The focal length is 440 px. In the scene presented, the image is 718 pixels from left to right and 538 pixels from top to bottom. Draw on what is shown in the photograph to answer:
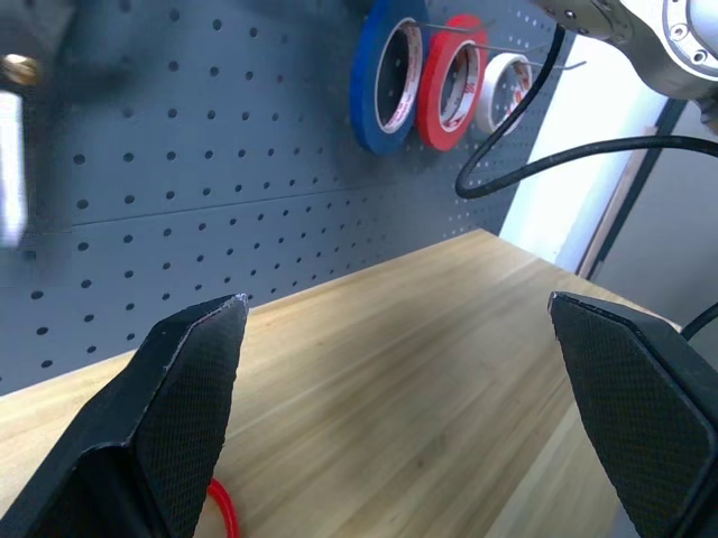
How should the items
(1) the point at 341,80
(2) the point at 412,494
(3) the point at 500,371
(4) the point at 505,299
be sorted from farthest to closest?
1. (4) the point at 505,299
2. (3) the point at 500,371
3. (1) the point at 341,80
4. (2) the point at 412,494

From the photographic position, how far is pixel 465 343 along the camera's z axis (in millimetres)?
420

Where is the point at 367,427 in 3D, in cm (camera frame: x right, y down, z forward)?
(0.8, 11.0, 31.2)

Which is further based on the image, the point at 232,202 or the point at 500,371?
the point at 500,371

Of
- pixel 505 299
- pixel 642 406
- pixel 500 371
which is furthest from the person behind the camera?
pixel 505 299

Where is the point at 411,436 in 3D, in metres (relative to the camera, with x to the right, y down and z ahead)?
(0.039, 0.117, 0.314)

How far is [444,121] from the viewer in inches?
16.87

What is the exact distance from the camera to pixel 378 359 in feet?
1.231

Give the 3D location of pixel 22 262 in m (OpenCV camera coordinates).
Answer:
(-0.177, -0.005, 0.233)

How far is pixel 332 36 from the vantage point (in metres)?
0.298

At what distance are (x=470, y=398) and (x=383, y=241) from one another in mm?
204

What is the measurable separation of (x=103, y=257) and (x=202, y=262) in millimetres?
68

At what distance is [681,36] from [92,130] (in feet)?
0.902

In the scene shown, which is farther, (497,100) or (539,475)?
(497,100)

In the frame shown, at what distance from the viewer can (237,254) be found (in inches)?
13.41

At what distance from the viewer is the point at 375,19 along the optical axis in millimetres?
296

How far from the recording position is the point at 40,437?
247 millimetres

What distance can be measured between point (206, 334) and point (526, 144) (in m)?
0.681

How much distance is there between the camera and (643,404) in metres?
0.070

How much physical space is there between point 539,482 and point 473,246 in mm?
382

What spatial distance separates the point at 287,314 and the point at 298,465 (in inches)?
5.82

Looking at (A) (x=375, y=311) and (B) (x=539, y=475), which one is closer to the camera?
(B) (x=539, y=475)

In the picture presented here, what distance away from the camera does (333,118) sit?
1.119ft
